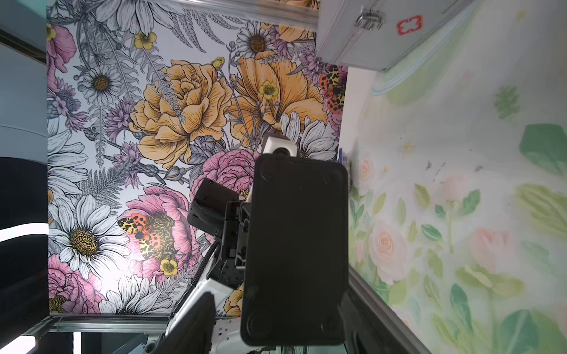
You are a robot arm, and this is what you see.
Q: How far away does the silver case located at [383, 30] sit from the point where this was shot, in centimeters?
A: around 32.0 cm
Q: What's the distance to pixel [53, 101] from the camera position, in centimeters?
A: around 61.9 cm
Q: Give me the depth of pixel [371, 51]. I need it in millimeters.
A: around 370 mm
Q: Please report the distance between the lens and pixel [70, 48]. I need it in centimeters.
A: around 60.9 cm
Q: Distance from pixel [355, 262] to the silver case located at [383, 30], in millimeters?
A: around 446 mm
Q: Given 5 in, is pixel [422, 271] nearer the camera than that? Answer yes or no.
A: no
